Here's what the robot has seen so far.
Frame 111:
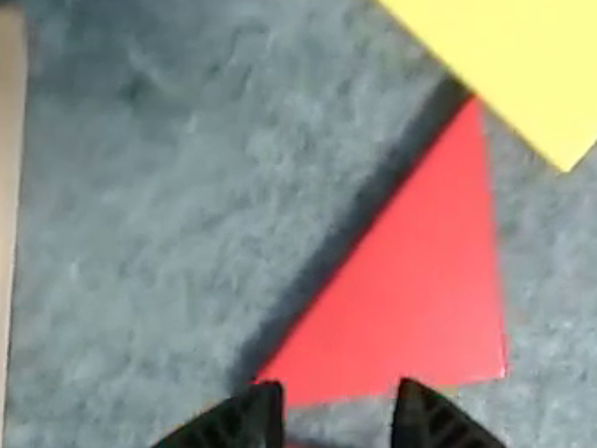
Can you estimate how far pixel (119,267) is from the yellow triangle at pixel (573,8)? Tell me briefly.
12.3 centimetres or so.
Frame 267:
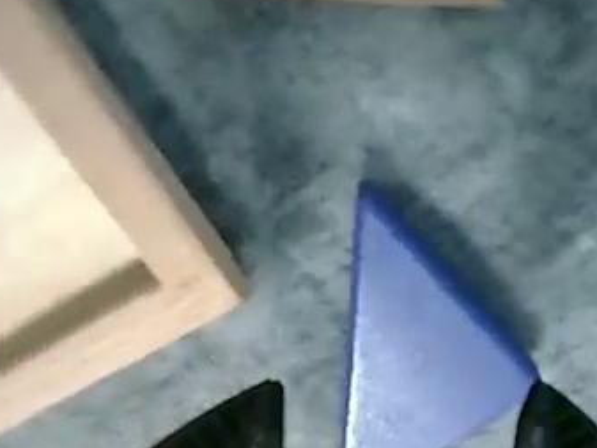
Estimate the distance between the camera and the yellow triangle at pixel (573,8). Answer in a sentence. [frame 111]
I'd estimate 18.1 centimetres.
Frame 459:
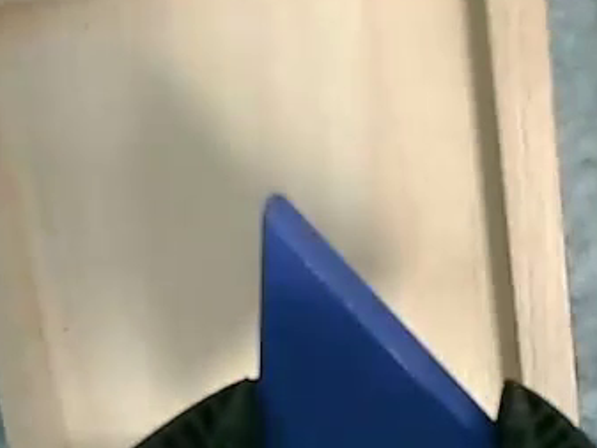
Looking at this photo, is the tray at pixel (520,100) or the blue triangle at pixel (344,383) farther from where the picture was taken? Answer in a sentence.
I'd go with the tray.
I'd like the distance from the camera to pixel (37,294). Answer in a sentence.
I'd estimate 17.3 centimetres.
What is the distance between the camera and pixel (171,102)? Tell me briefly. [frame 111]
About 19.3 centimetres from the camera.
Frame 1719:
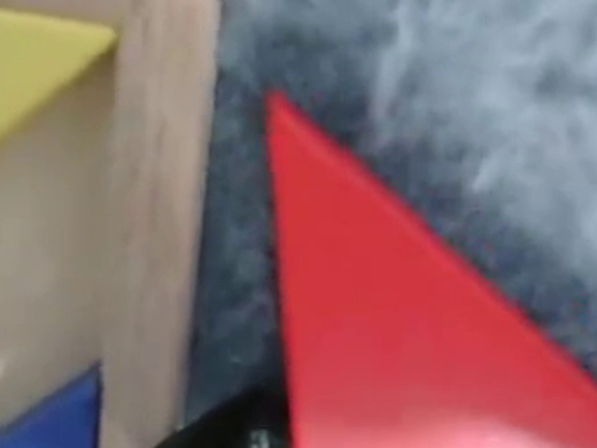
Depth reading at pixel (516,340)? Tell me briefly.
9.9 centimetres or so.
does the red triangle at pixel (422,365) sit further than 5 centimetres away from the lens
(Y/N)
Y
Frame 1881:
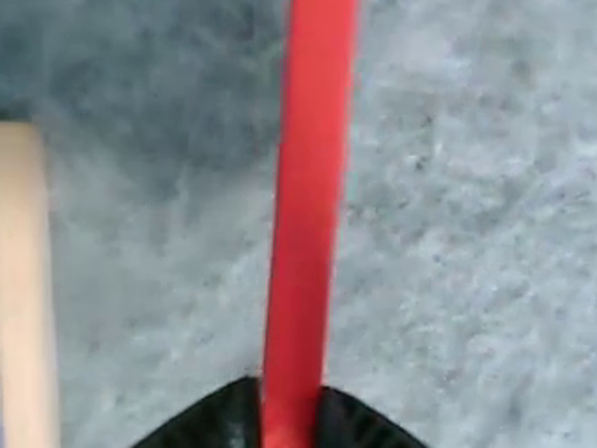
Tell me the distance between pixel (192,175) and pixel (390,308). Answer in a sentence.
They're about 5.2 centimetres apart.
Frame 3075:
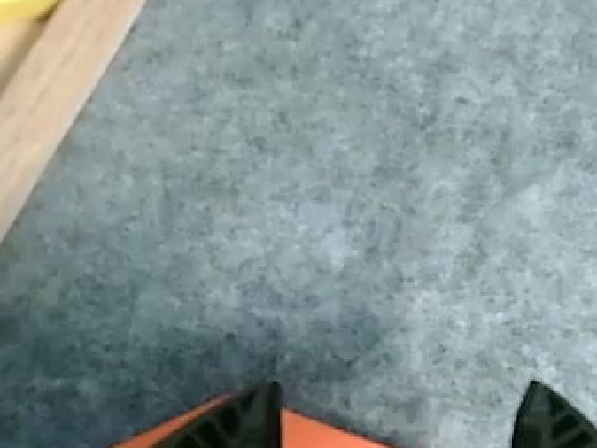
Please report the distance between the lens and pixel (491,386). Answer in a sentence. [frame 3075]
The camera is 15.1 centimetres from pixel (491,386).
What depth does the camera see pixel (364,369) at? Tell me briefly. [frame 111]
About 19.2 centimetres.
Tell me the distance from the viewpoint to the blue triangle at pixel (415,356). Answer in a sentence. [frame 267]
The blue triangle at pixel (415,356) sits about 13.7 centimetres away.
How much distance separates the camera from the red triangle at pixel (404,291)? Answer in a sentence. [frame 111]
It's roughly 18.9 centimetres from the lens.
